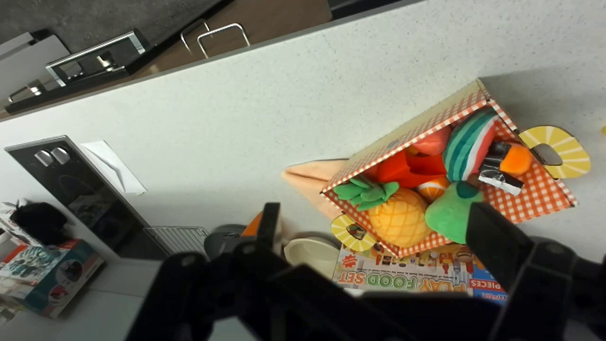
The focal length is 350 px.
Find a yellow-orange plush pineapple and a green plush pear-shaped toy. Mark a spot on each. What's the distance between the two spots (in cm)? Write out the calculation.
Yellow-orange plush pineapple: pixel (400, 218), depth ≈ 49.8 cm
Green plush pear-shaped toy: pixel (448, 210), depth ≈ 46.4 cm
Difference across the image ≈ 5.6 cm
Depth difference = 49.8 − 46.4 = 3.4 cm
Straight-line distance = √(difference across the image² + depth difference²) = √(5.6² + 3.4²) = 6.6 cm
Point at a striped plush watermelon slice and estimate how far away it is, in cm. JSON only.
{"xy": [466, 144], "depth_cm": 43.9}
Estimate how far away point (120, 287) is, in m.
1.23
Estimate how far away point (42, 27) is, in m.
1.94
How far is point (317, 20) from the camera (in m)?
0.53
